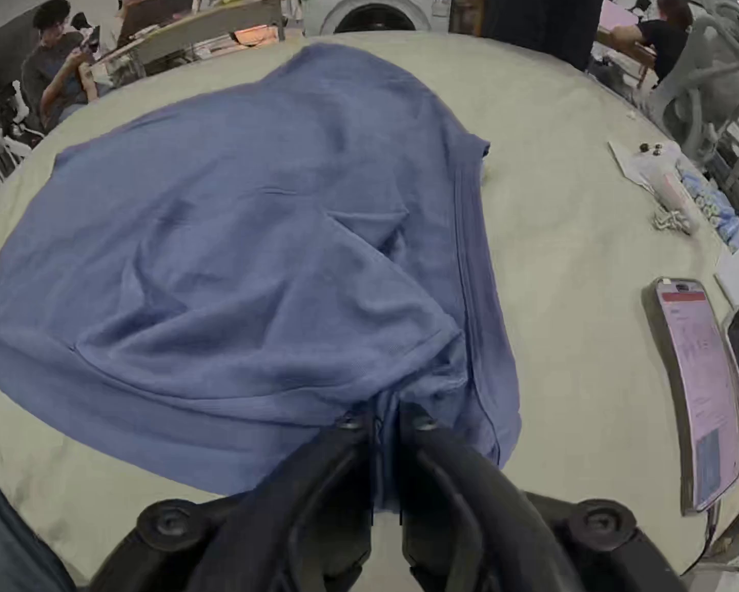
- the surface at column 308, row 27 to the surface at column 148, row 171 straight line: 111.8 centimetres
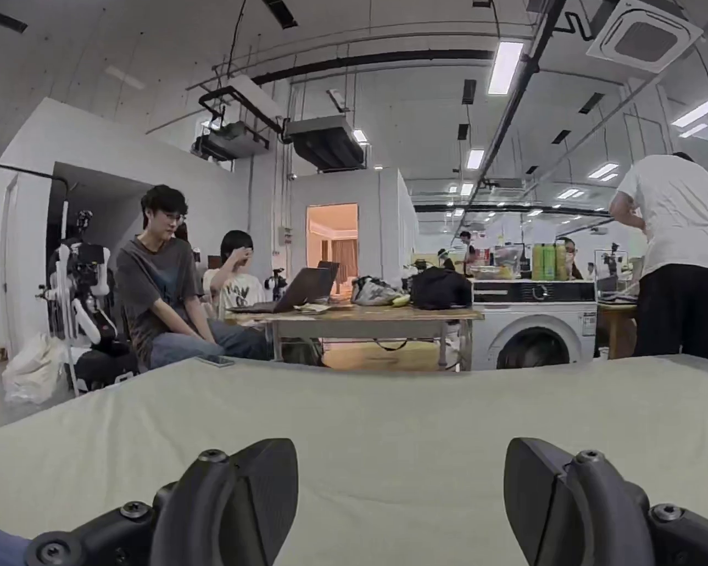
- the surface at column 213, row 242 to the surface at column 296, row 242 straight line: 178.6 centimetres
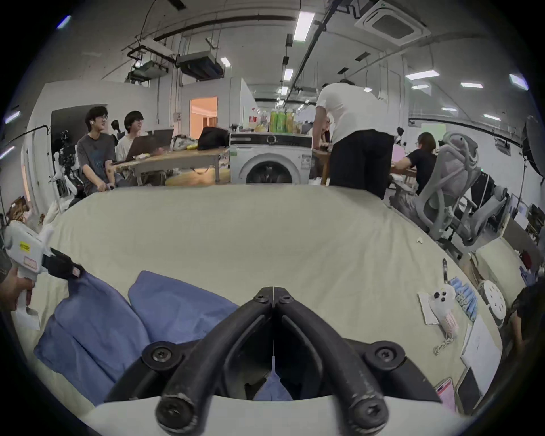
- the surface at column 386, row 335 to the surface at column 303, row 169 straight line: 109.4 centimetres
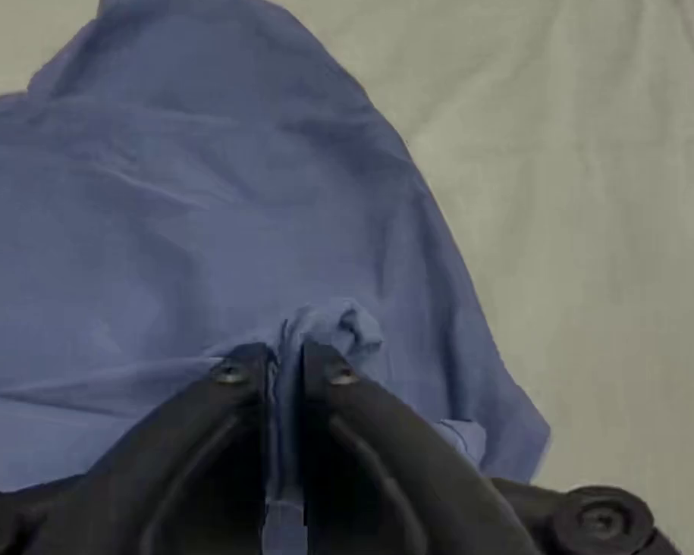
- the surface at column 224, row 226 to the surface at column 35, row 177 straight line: 10.4 centimetres
